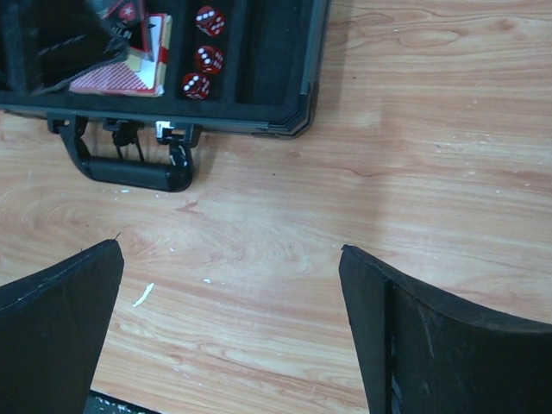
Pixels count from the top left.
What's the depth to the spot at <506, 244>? 0.287 m
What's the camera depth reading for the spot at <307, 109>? 0.274 m
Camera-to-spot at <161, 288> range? 0.353 m
